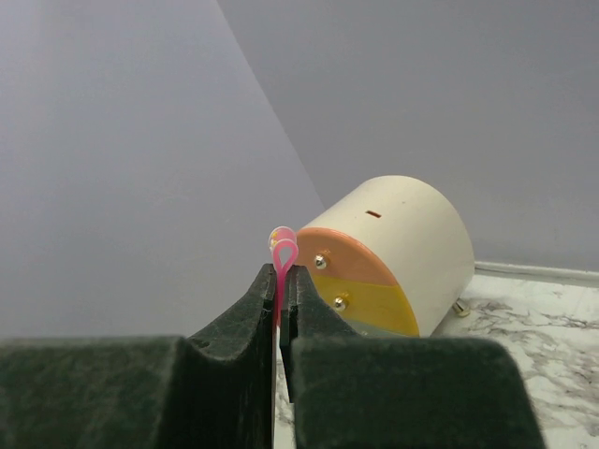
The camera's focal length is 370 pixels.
Report the depth value at the surface at <536, 359>. (in centimetres) Number only.
Answer:
47
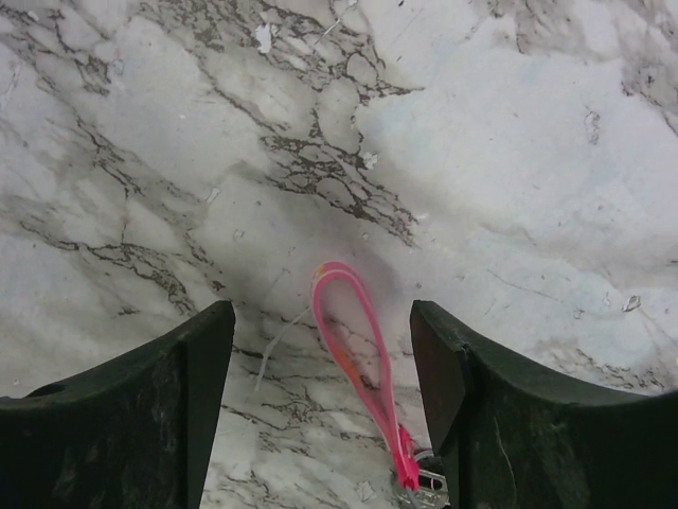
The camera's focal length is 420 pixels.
Report the depth value at the surface at <616, 73>. (in centimetres) Number only.
Answer:
16
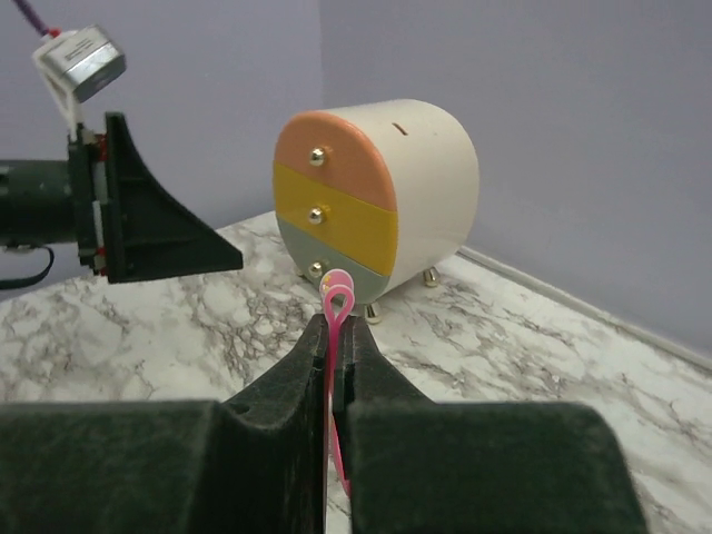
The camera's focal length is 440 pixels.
Report the depth value at the surface at <441, 139>. (in centimetres) Number only.
Answer:
52
